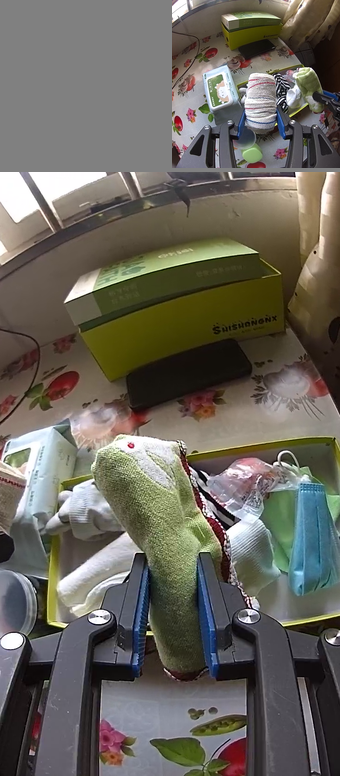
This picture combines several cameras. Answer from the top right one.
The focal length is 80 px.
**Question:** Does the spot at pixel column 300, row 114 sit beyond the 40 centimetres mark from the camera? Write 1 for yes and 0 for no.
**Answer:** 0

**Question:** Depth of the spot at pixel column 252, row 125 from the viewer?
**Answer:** 0.088 metres

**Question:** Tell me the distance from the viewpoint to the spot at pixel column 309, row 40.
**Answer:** 0.593 metres

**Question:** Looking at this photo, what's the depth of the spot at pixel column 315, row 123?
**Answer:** 0.238 metres

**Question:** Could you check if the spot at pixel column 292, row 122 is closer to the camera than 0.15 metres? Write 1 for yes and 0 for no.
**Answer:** 1

